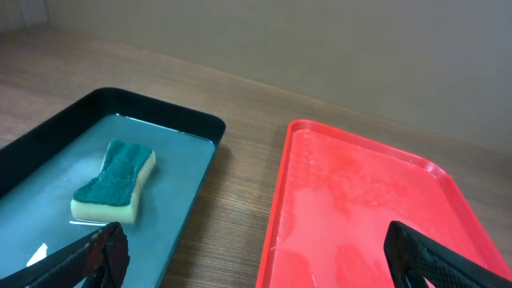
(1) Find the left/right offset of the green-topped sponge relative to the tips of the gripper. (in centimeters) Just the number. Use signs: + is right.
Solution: -13.8
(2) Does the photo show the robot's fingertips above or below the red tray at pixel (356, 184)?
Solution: below
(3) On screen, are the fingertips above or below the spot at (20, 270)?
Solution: above
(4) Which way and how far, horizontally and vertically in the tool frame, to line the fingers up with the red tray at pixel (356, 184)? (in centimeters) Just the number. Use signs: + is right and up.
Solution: 15.1, -15.4
